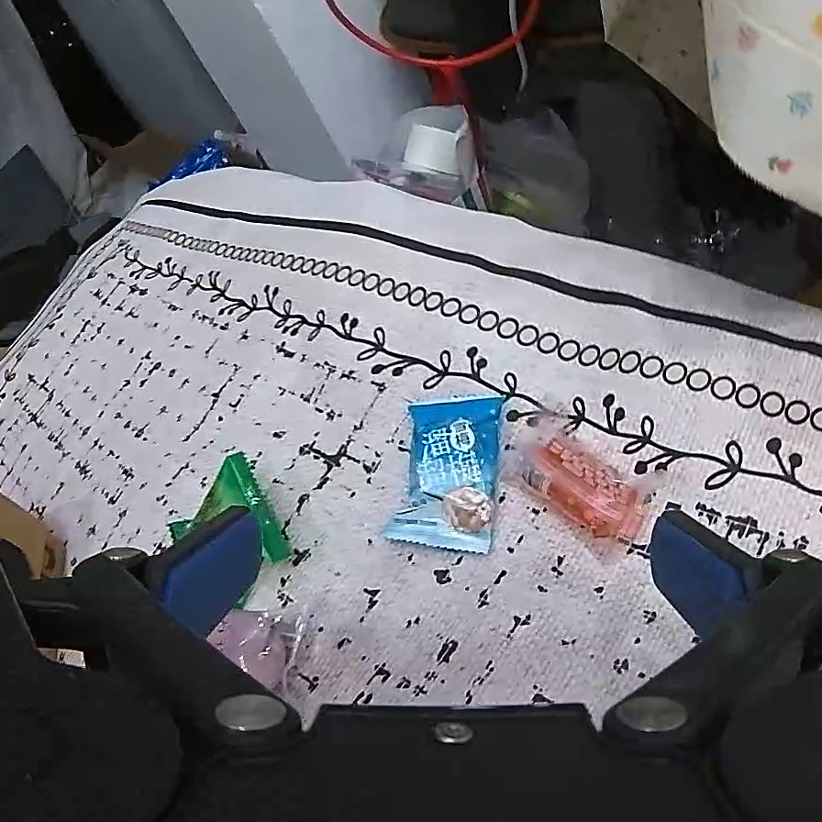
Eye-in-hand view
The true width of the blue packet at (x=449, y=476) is 36 millimeters.
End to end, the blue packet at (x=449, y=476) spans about 63 millimeters.
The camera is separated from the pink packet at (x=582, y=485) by 243 millimeters.
